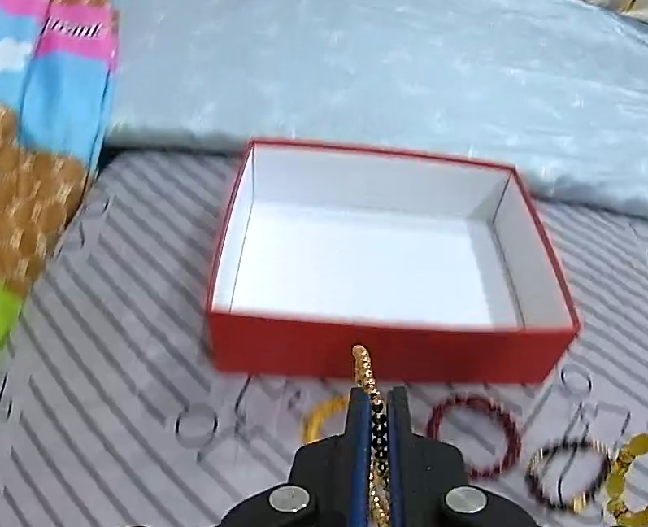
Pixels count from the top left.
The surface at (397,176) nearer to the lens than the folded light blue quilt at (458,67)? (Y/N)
Y
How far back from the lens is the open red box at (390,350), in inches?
11.5 inches
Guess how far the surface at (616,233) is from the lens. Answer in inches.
18.1 inches
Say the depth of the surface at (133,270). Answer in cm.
37.2 centimetres
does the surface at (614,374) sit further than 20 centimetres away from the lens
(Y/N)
Y
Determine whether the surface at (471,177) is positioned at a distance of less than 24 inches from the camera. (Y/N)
Y
